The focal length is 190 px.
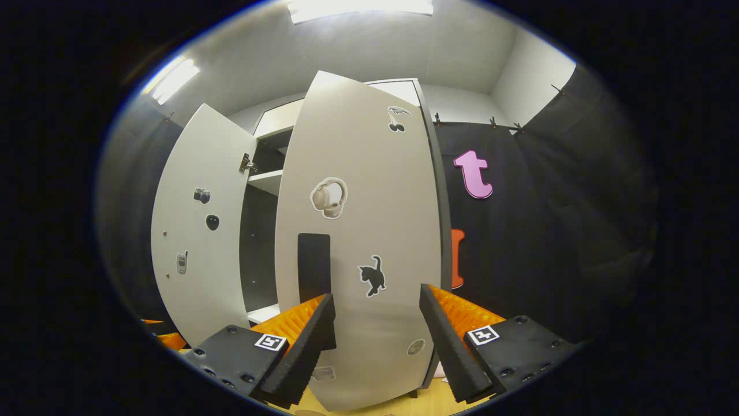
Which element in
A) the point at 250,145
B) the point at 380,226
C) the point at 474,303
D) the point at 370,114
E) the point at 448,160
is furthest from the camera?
the point at 448,160

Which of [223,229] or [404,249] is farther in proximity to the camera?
[223,229]

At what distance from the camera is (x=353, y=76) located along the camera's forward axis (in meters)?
1.505

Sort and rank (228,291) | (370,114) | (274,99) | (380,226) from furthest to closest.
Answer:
(274,99), (228,291), (370,114), (380,226)

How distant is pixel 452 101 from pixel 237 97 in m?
2.548

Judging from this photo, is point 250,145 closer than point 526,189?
Yes

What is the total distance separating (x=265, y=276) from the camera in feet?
1.704

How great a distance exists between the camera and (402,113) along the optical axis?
1.041 feet

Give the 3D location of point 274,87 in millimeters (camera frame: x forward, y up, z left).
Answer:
(1423, 1618, 1097)

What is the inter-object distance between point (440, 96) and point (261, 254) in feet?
6.916

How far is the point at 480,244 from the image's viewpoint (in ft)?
2.279

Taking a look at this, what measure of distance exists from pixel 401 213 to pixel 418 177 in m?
0.083

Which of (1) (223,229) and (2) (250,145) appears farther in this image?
(2) (250,145)

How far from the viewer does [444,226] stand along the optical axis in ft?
0.953

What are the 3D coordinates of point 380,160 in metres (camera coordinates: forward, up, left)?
(0.261, 0.087, -0.015)

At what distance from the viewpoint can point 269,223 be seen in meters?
0.567

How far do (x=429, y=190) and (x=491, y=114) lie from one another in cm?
189.5

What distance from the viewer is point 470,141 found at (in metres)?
0.822

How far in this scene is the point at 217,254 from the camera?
327 millimetres

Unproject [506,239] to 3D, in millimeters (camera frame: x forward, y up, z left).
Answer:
(672, -141, -621)

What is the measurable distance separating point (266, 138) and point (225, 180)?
212 millimetres

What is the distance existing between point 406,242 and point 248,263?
0.476m

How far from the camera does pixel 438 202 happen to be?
0.303 meters
